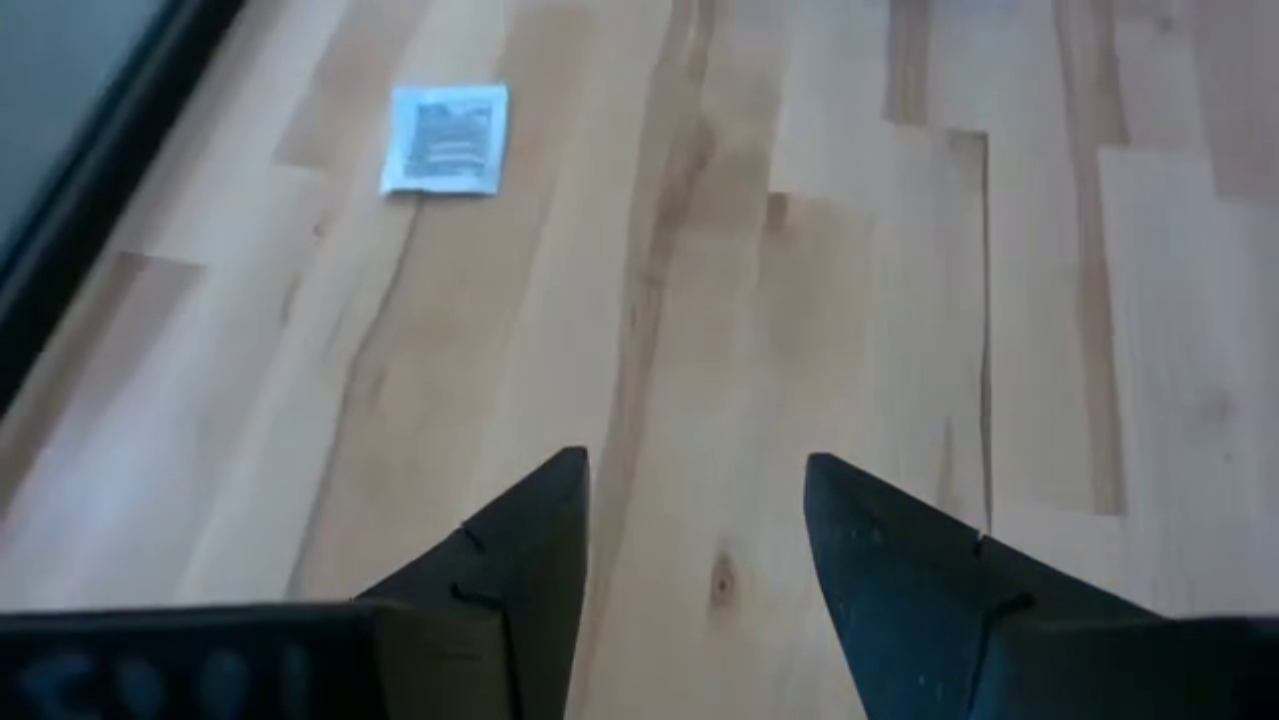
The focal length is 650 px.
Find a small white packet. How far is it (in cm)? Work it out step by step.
Position in the image: (446, 151)
Endpoints: (391, 138), (505, 141)
Size in pixels = √((505 − 391)² + (141 − 138)²) = 114 px
Physical size ≈ 5.1 cm
Distance from the camera = focal length × physical size / size in pixels = 650 × 5.1 / 114 = 29.1 cm
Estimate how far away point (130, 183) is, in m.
0.280
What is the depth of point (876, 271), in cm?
24.9
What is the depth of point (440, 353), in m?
0.245
